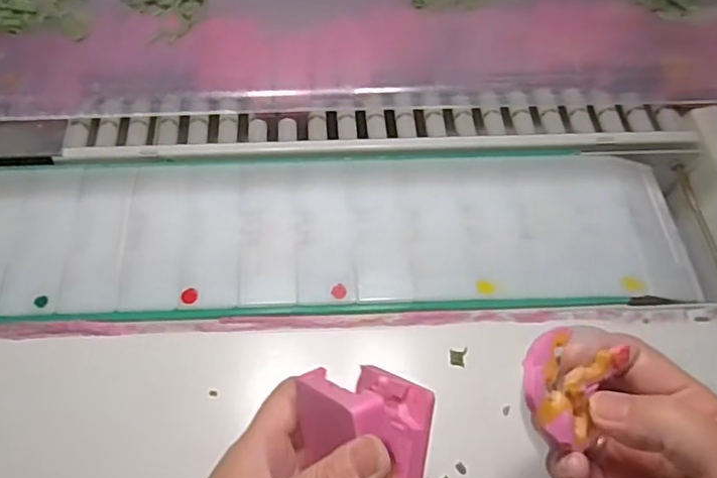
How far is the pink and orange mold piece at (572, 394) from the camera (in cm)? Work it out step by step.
Endpoints: (619, 345), (568, 451)
Physical size ~ 4.7 cm
Size in pixels = sqrt((619 - 568)**2 + (451 - 345)**2) = 118 px
Focal length ~ 600 px
Depth = focal length * physical size / size in pixels = 600 * 4.7 / 118 = 23.9 cm
